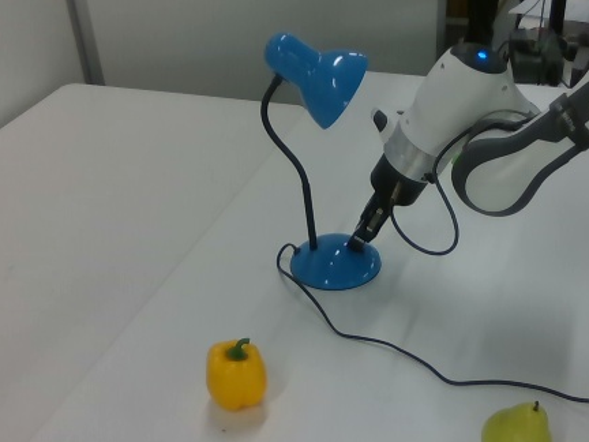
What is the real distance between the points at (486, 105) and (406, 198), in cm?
17.5
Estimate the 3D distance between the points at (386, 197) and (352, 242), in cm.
12.1
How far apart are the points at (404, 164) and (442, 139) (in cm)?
6.2
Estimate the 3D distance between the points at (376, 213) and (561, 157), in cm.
29.2
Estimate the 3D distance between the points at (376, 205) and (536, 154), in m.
0.268
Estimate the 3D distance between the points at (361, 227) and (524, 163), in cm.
27.4
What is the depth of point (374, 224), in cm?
115.3
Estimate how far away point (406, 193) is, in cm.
112.8
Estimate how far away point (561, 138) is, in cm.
93.2
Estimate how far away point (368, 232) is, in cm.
115.7
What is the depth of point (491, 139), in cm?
97.8
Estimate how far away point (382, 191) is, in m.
1.136
